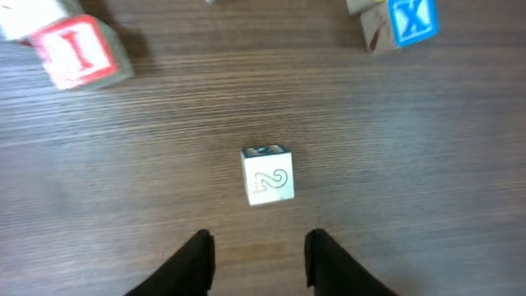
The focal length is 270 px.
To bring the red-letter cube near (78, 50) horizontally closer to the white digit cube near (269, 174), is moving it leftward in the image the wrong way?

yes

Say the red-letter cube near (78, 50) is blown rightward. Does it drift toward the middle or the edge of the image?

the middle

